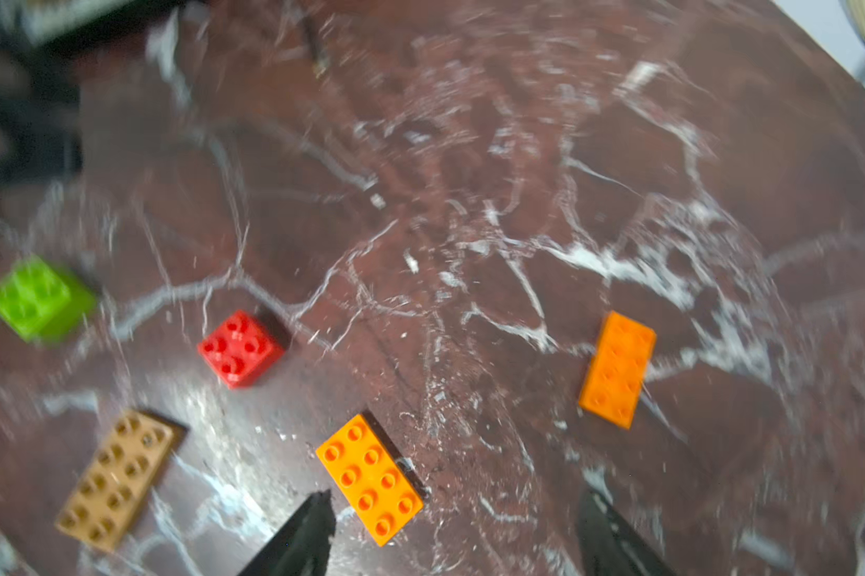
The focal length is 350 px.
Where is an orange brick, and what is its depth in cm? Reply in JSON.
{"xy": [613, 386], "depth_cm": 22.9}
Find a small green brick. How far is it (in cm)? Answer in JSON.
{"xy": [41, 301], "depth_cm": 21.5}
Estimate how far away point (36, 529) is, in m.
0.21
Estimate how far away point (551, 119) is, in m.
0.28
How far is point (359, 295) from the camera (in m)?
0.25
